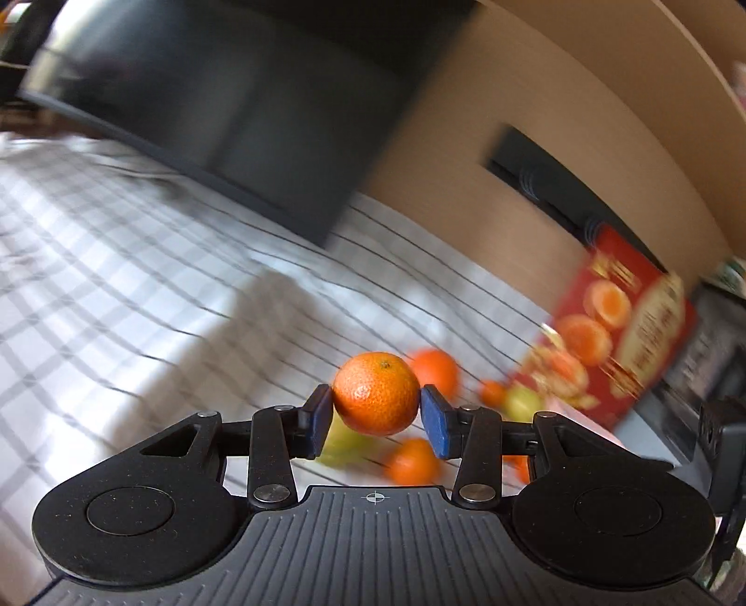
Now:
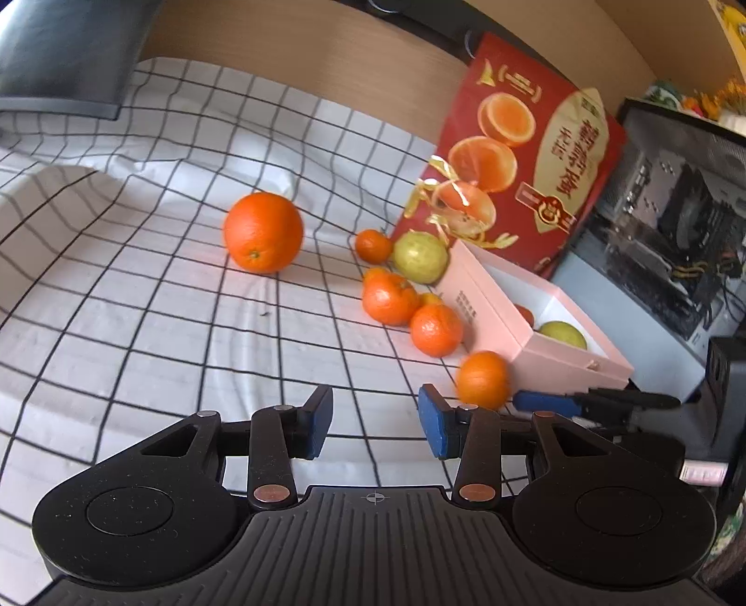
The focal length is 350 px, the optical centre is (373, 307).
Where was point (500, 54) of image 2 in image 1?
[612, 246]
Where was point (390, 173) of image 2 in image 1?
[510, 331]
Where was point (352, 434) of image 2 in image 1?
hidden
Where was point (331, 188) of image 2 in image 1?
[467, 339]
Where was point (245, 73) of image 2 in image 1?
[418, 225]
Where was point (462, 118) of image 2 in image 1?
[575, 300]
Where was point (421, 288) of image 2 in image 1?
hidden
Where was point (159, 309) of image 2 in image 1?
hidden
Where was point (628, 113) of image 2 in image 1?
[701, 295]
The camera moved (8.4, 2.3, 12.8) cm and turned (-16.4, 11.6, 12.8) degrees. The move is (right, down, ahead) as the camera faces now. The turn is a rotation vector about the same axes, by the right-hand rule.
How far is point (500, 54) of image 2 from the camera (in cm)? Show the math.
In image 1: (612, 246)
Lens distortion: too large to triangulate
Estimated depth ≈ 34.9 cm
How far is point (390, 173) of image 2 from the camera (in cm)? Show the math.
In image 1: (510, 331)
Lens distortion: too large to triangulate
Estimated depth ≈ 47.9 cm
